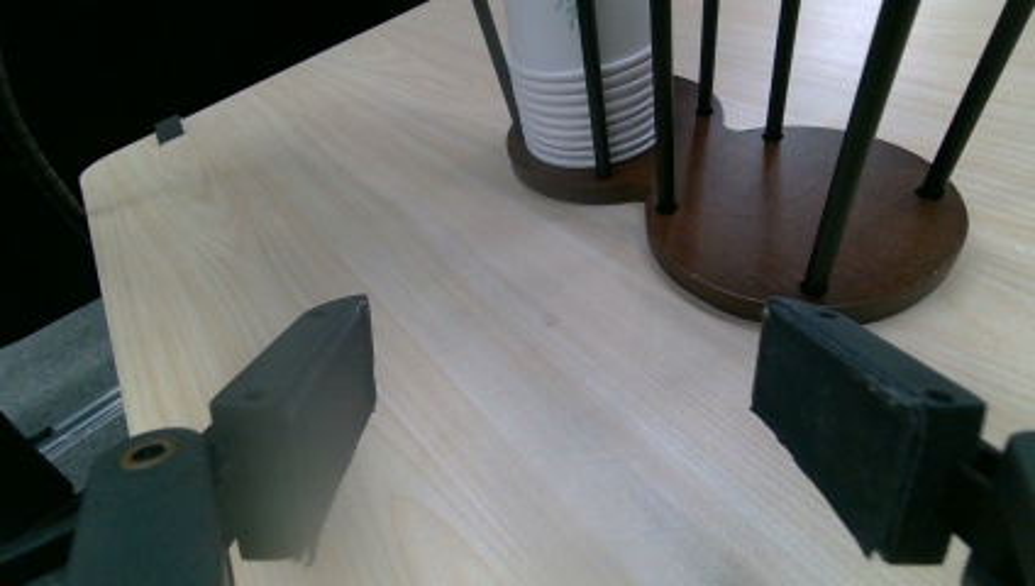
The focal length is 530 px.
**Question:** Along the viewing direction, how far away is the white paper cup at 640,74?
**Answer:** 21.4 cm

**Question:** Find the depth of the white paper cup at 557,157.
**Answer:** 24.3 cm

